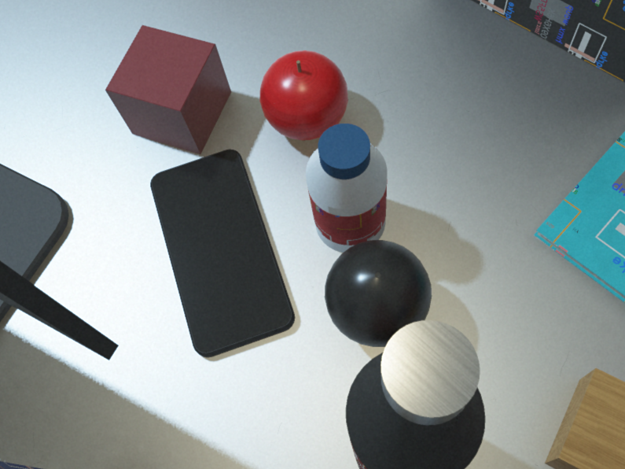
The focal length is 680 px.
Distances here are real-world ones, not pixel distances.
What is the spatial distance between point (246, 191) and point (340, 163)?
0.407 ft

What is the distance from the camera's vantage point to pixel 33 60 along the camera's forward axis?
567 mm

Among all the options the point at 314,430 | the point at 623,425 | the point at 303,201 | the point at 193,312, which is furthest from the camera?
the point at 303,201

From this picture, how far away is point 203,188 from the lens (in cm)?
49.6

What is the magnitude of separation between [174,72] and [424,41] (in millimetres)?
200

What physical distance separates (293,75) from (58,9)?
0.25m

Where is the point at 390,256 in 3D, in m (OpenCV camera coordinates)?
(0.046, 0.013, 0.404)

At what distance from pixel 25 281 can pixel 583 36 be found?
434 mm

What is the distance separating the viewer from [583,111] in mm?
504

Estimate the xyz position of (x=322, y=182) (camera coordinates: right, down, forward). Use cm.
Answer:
(0.6, -3.1, 40.5)

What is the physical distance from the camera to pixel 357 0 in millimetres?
563

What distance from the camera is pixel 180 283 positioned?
1.537 ft

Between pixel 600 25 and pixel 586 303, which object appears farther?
pixel 600 25

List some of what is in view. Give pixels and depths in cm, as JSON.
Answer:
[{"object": "ball", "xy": [376, 291], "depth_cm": 39.4}, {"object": "phone", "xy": [220, 254], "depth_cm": 47.4}, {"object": "bottle", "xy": [417, 402], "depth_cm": 20.6}]

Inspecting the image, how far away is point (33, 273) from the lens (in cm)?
48.6

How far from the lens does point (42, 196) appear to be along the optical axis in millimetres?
503

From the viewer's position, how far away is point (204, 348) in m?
0.45

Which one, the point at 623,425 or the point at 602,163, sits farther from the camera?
the point at 602,163
